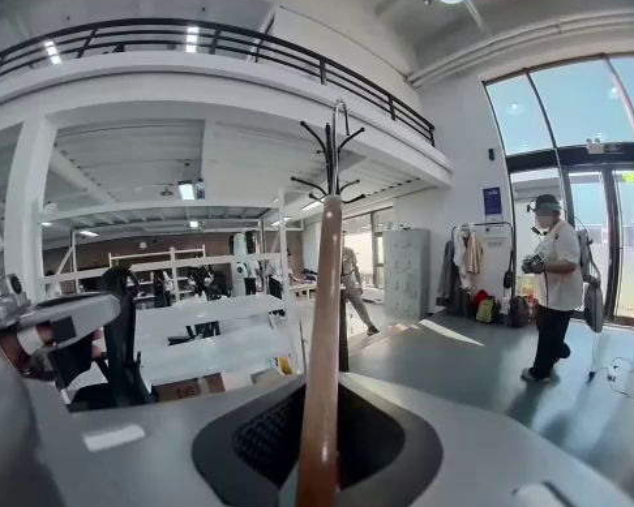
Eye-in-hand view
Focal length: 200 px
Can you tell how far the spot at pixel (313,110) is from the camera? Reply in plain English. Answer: I'd say 1.69 m.
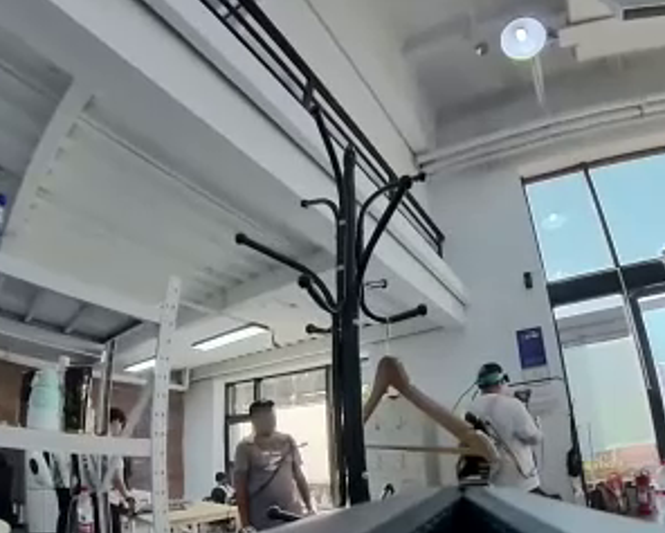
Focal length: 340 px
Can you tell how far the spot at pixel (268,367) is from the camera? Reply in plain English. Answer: I'd say 5.11 m.
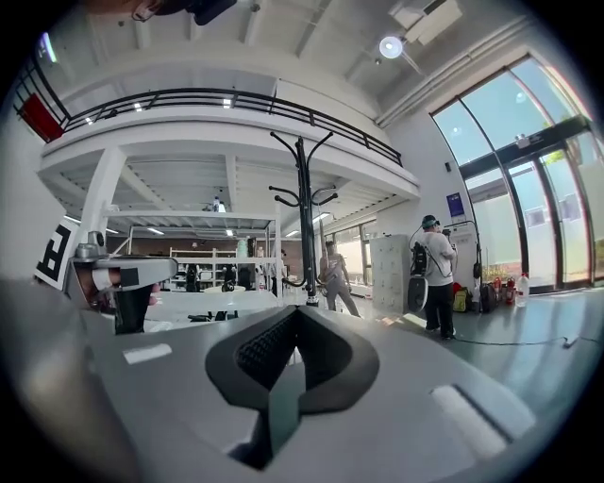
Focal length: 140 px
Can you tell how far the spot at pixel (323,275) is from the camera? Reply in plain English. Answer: I'd say 2.52 m.
